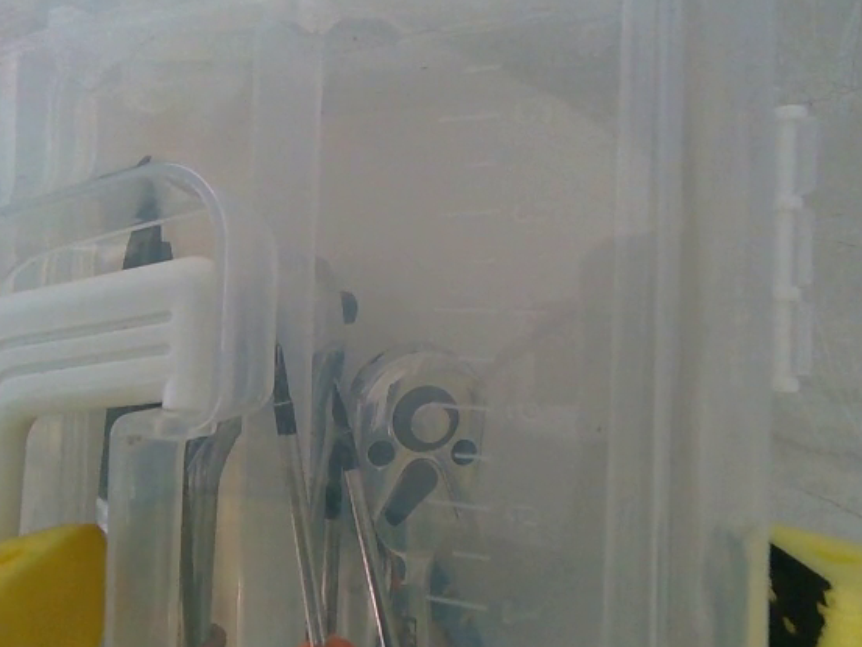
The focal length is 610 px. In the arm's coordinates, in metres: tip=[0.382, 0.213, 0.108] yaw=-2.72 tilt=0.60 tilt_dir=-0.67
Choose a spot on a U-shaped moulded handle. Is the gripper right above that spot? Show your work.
U-shaped moulded handle: at (78, 325)
Where the gripper would land: (509, 463)
Offset right in the picture ≈ -0.044 m
Offset up in the picture ≈ 0.035 m
Picture right, in the arm's axes = (cos(yaw), sin(yaw)) = (cos(-2.72), sin(-2.72)) = (-0.912, -0.409)
Picture up, in the arm's axes = (-sin(yaw), cos(yaw)) = (0.409, -0.912)
Move = offset right × picture right + offset up × picture up = -0.044 × (-0.912, -0.409) + 0.035 × (0.409, -0.912) = (0.054, -0.014) m
New position = tip + move = (0.382, 0.213) + (0.054, -0.014) = (0.436, 0.199) m
Distance to move = √(0.054² + (-0.014)²) = 0.056 m
Lined up (within 0.02 m)? 0.056 ≥ 0.02, so no
